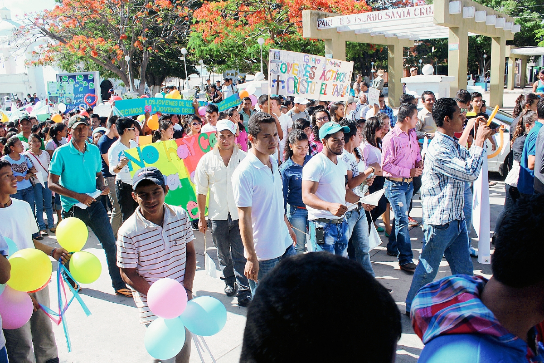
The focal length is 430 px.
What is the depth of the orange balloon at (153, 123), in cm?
762.9
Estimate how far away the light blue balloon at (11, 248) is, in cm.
284.4
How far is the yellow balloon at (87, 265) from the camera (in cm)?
305.3
